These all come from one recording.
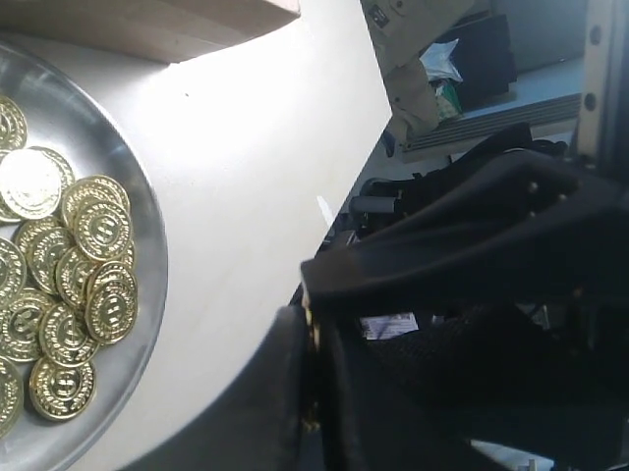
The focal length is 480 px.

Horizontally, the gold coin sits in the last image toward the left.
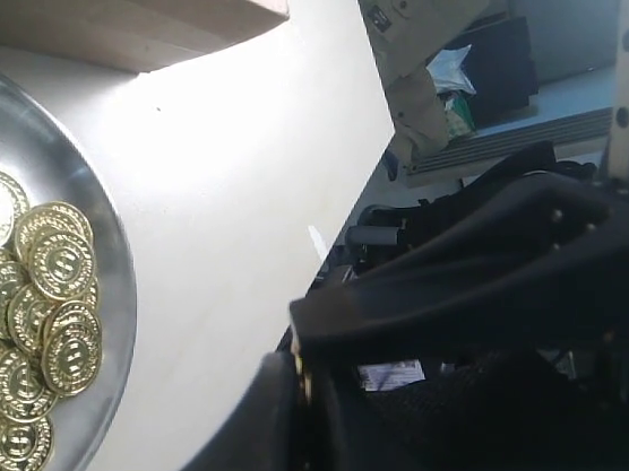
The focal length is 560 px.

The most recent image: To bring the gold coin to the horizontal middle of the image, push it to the right.
